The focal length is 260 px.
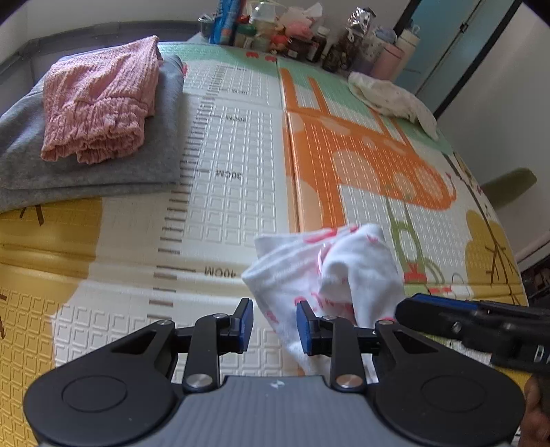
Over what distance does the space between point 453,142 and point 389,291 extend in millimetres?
1931

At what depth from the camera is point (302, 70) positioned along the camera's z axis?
52.6 cm

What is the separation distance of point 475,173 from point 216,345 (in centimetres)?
195.1

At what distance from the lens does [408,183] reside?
1.234ft

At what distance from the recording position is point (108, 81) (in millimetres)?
180

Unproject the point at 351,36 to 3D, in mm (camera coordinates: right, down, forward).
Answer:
(227, -610, 563)

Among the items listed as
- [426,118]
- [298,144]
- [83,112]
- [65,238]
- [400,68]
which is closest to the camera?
[83,112]

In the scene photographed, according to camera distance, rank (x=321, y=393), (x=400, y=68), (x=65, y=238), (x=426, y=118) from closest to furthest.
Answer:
(x=321, y=393) → (x=65, y=238) → (x=426, y=118) → (x=400, y=68)

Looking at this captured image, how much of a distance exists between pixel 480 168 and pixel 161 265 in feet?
6.299

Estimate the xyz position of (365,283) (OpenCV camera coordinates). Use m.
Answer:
(0.062, 0.029, 0.167)

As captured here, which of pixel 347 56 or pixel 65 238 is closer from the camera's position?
pixel 65 238

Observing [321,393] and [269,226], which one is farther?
[269,226]

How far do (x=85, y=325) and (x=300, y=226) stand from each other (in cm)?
22.2

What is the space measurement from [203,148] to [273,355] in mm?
233

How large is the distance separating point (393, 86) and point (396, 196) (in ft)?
1.250

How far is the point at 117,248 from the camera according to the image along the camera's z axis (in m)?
0.193

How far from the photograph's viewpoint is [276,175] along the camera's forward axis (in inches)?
11.37

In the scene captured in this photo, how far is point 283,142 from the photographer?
0.324 meters

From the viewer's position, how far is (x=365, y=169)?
35.1 centimetres

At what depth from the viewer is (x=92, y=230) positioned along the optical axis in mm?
193

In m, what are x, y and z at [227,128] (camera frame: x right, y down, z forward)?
(-0.063, -0.147, 0.309)

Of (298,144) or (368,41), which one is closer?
(298,144)

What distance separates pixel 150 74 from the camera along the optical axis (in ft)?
0.642
